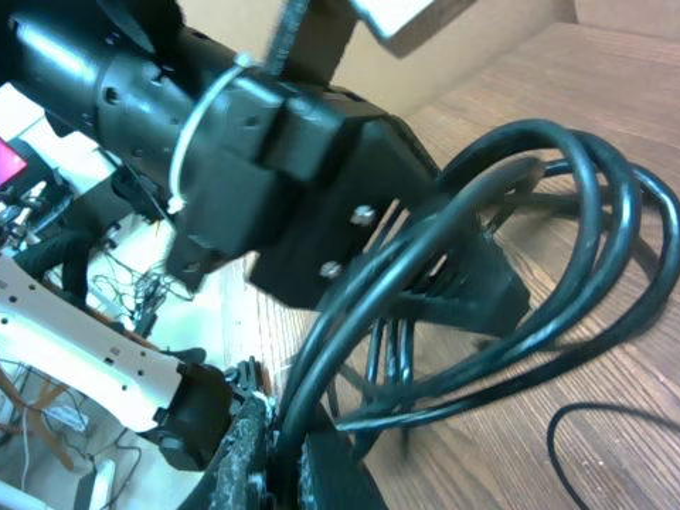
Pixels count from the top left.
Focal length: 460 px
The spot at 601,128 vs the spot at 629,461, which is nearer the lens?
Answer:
The spot at 629,461 is nearer the lens.
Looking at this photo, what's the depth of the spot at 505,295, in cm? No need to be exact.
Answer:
Maybe 15 cm.
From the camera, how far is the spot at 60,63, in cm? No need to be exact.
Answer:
14 cm or so.
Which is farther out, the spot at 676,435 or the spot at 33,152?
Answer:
Farther: the spot at 33,152
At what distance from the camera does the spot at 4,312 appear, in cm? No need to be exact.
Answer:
It's roughly 34 cm from the lens.
